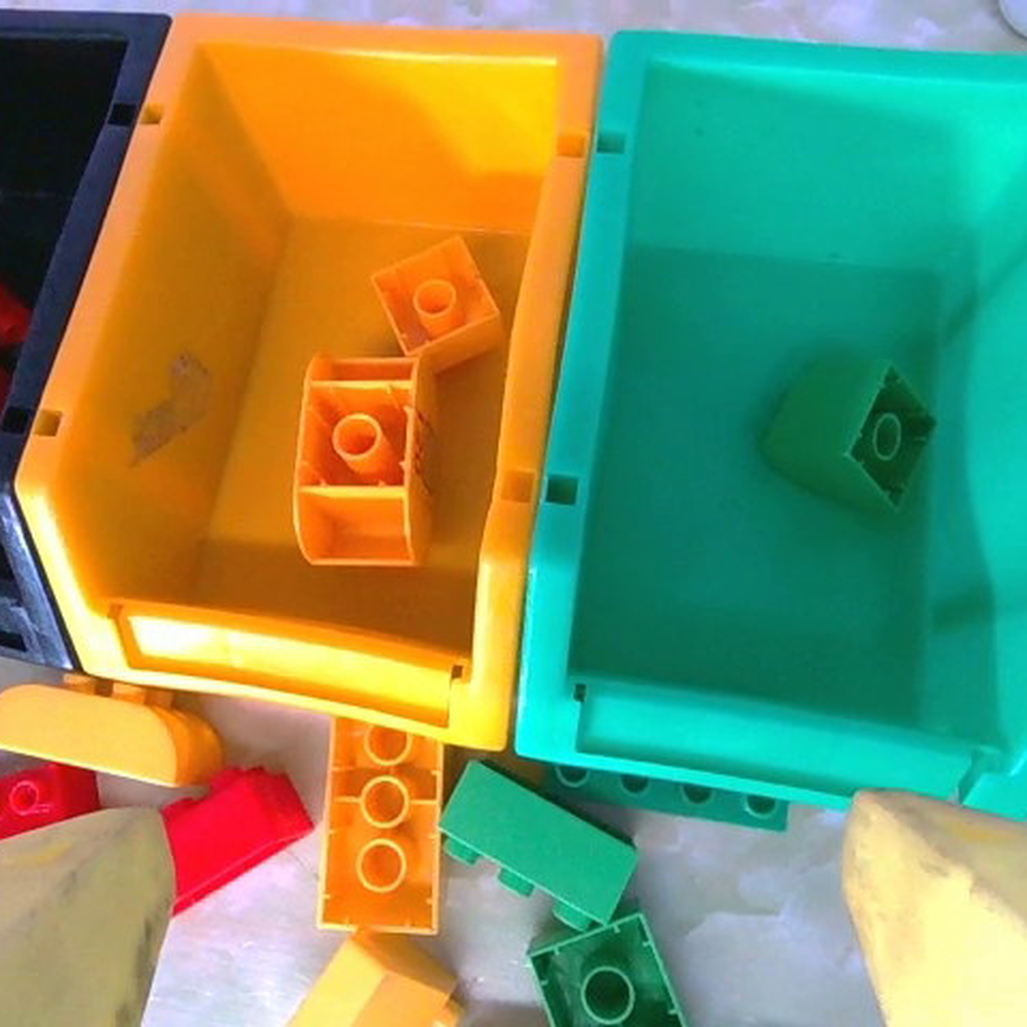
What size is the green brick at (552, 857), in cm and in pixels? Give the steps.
Physical span ≈ 4.8 cm
Opposite edges: (450, 802), (621, 895)
Span in pixels = √((621 − 450)² + (895 − 802)²) = 195 px
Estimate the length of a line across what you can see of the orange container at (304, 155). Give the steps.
Physical span ≈ 12.1 cm
Opposite edges: (68, 326), (551, 394)
Span in pixels = √((551 − 68)² + (394 − 326)²) = 488 px
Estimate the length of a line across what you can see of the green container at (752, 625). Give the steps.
Physical span ≈ 18.4 cm
Opposite edges: (824, 803), (873, 52)
Span in pixels = √((873 − 824)² + (803 − 52)²) = 753 px
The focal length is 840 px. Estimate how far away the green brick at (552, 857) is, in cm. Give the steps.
Distance = focal length × physical span / span in pixels = 840 × 4.8 / 195 = 20.7 cm
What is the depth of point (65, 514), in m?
0.20
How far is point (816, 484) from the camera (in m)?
0.24
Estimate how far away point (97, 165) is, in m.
0.22
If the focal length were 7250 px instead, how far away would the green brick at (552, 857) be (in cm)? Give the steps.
Distance = focal length × physical span / span in pixels = 7250 × 4.8 / 195 = 178.5 cm
